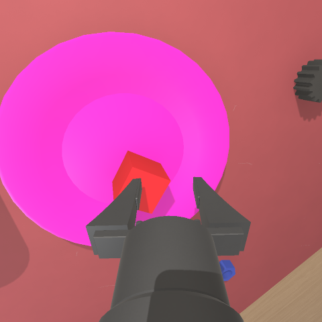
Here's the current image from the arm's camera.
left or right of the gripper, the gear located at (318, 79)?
right
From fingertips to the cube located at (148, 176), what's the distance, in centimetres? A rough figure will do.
2 cm
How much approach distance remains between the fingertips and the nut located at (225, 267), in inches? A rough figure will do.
2 in
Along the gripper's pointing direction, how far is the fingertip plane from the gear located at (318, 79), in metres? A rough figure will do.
0.10 m
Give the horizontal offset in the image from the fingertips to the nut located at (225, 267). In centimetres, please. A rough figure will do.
right by 10 cm
